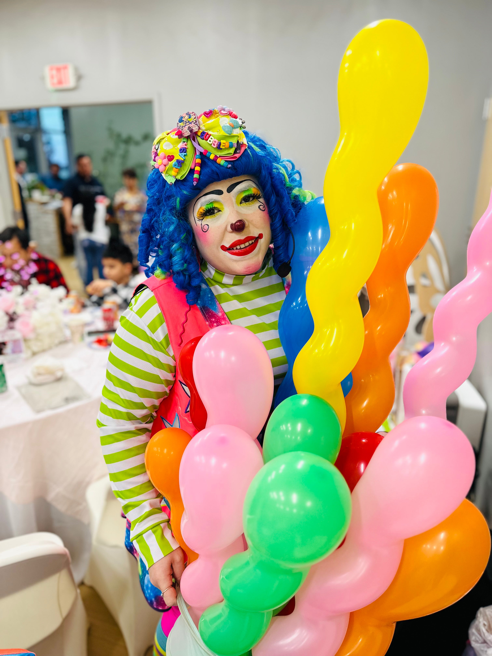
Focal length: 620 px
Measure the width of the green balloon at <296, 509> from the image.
140mm.
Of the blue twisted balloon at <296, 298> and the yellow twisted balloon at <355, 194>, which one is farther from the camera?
The blue twisted balloon.
